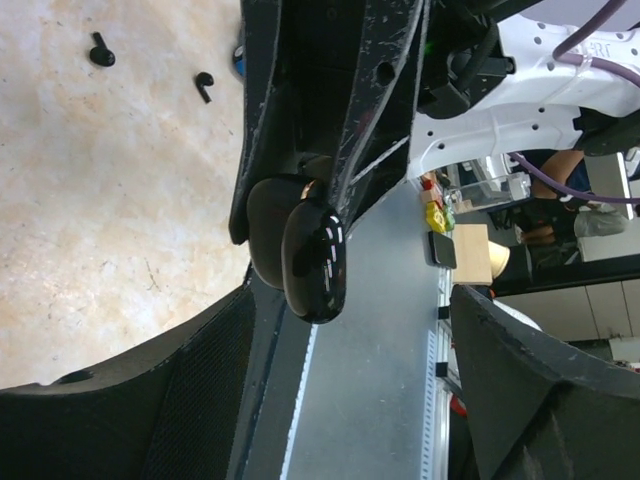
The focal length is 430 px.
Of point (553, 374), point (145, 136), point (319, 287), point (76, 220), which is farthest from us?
point (145, 136)

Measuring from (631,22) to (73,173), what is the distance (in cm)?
76.8

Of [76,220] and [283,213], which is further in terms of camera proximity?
[76,220]

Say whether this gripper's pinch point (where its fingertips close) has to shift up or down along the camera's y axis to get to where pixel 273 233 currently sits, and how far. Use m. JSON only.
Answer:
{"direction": "up", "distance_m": 0.022}

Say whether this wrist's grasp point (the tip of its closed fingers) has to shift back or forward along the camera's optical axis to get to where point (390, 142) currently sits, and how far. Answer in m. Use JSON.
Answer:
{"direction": "forward", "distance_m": 0.052}

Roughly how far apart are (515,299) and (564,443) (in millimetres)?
4667

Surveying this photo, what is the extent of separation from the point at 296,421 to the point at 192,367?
0.431 m

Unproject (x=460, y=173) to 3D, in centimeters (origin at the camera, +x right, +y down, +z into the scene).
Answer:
(39.4, -18.6, 118.2)

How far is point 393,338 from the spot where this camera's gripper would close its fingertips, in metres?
0.593

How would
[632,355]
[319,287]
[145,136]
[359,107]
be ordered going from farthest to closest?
[632,355] > [145,136] > [359,107] > [319,287]

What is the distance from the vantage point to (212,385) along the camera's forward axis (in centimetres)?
10.4

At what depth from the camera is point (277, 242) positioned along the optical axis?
16.9 cm

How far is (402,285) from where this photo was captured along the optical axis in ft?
2.571

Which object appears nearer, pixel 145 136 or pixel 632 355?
pixel 145 136

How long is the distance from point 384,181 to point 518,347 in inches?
5.45

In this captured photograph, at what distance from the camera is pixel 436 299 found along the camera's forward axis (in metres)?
0.913

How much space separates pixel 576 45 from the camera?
1.081 ft

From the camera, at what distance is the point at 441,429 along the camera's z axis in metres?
0.792

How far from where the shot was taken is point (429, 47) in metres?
0.292

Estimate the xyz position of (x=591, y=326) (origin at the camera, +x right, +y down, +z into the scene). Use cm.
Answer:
(262.8, 83.7, 396.4)

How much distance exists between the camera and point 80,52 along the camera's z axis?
36.7cm

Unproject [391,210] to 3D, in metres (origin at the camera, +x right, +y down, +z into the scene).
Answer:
(0.136, -0.056, 0.809)

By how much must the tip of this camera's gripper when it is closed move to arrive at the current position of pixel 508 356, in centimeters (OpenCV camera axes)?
(2.9, 0.6, -5.9)

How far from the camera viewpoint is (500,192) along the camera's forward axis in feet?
3.493

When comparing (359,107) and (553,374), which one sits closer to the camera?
(553,374)

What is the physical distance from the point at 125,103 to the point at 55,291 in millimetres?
175

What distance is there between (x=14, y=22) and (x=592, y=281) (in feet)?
15.082
